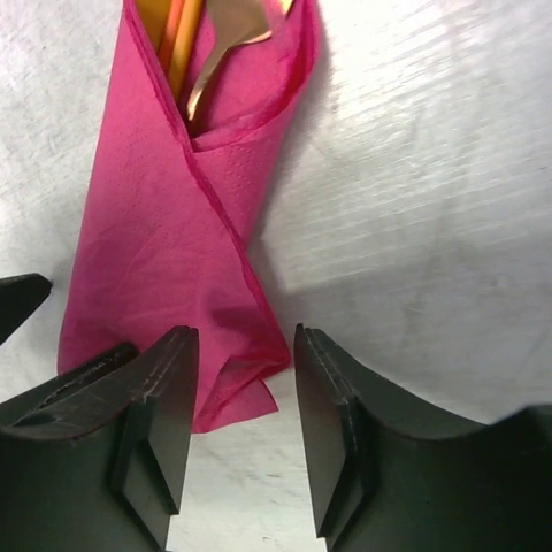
**Would the hand remain short of the napkin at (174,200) following a 2.3 inches forward move along its axis? Reply YES or NO.**
NO

**Is the napkin on the gripper's line, within 1 inch? Reply YES or NO.**
NO

